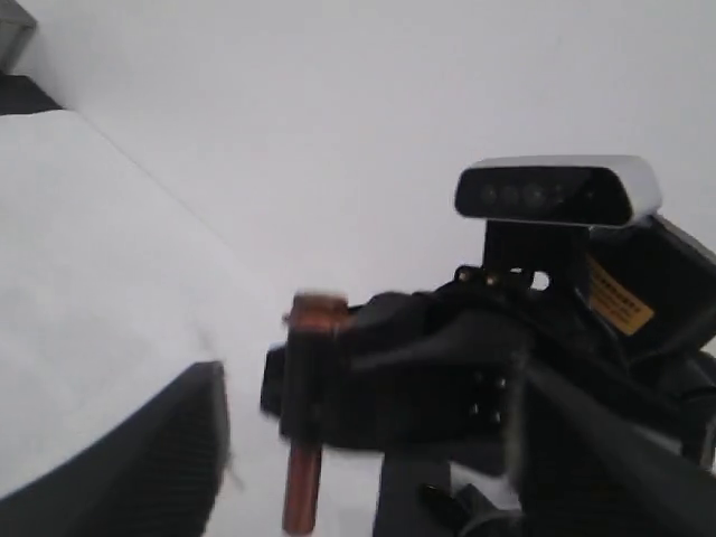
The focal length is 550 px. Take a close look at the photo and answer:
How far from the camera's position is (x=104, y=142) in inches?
27.63

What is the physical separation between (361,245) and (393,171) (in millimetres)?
97

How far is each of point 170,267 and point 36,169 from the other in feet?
0.546

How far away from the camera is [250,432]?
1.739 feet

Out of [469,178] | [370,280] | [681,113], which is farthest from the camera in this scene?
[370,280]

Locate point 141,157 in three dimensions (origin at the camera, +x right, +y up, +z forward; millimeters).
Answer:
(-272, 110, 697)

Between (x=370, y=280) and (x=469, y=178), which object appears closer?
(x=469, y=178)

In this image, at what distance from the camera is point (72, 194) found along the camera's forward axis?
1.936 ft

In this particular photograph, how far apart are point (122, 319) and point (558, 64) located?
485 mm

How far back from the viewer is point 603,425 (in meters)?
0.087

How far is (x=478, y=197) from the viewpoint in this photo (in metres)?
0.216

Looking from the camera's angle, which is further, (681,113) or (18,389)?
(681,113)

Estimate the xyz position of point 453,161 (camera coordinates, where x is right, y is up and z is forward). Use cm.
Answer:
(10.3, 9.1, 60.2)

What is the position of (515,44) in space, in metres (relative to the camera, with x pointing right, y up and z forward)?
(0.156, 0.200, 0.555)

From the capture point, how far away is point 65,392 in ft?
1.390

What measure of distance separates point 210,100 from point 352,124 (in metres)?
0.174

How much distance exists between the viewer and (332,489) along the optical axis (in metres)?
0.545

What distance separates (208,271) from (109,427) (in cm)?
26.0

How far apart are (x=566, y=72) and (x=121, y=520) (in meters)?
0.571

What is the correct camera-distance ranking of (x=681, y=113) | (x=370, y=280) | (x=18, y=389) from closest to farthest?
(x=18, y=389)
(x=681, y=113)
(x=370, y=280)

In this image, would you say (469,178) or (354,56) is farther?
(354,56)

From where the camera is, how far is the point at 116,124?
69.0 centimetres

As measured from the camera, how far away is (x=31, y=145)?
60.0cm
